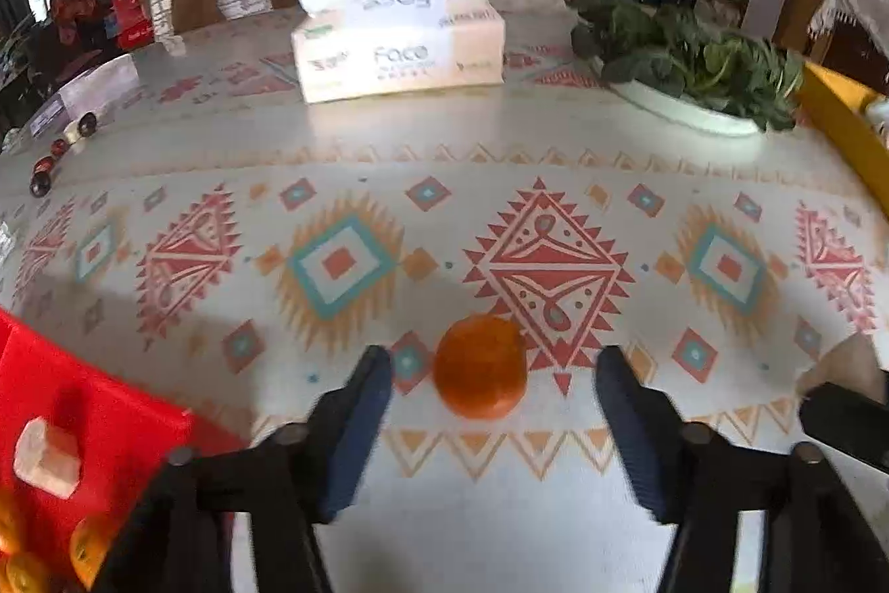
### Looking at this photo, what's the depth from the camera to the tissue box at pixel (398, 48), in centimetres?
~23.2 centimetres.

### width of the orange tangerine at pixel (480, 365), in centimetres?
~2.9 centimetres.

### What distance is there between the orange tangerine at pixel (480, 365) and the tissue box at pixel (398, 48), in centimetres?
~20.9 centimetres.

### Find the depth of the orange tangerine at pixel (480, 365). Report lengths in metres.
~0.111 metres.

